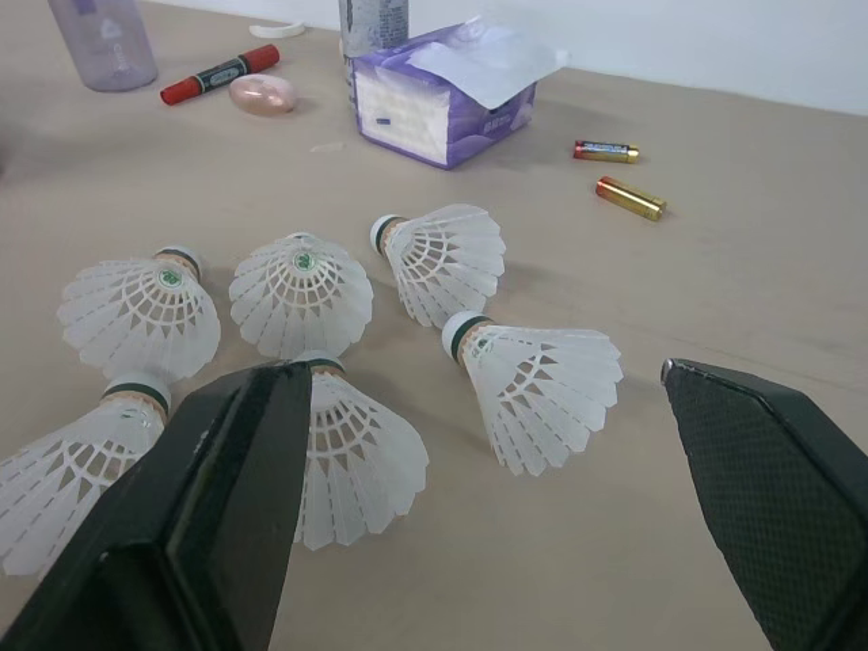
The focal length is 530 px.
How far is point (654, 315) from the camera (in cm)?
27.1
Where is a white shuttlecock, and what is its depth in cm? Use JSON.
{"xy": [544, 383], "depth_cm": 19.7}
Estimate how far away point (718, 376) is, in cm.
8.5
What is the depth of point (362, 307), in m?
0.24
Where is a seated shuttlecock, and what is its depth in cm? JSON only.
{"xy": [137, 315], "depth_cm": 23.2}
